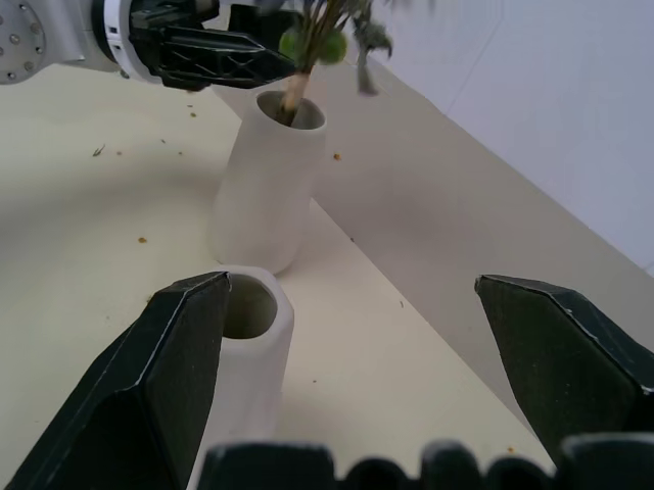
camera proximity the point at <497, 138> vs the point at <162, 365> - the point at <162, 365>
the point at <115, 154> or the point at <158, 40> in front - the point at <158, 40>
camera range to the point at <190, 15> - 23.6 centimetres
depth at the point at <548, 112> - 57.8 centimetres
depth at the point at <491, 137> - 64.9 centimetres
